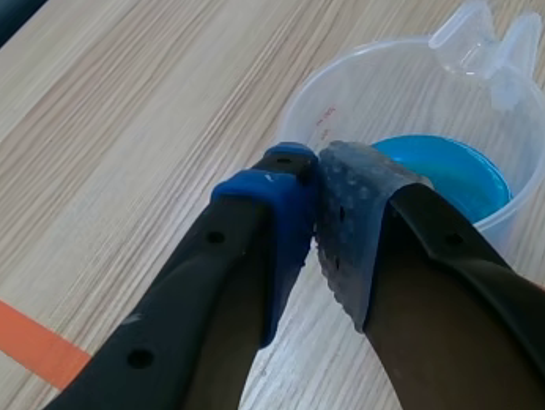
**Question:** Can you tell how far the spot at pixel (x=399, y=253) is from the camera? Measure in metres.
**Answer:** Looks like 0.100 m.

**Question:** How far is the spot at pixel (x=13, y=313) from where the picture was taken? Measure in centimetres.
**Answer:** Maybe 31.3 cm.

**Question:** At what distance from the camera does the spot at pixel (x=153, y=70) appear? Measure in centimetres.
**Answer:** 40.0 cm.

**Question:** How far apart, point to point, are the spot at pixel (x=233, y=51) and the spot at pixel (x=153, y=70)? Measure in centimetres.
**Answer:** Somewhere around 5.4 cm.

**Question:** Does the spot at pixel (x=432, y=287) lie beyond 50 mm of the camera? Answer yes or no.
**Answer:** Yes

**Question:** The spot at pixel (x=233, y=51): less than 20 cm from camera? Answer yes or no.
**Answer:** No

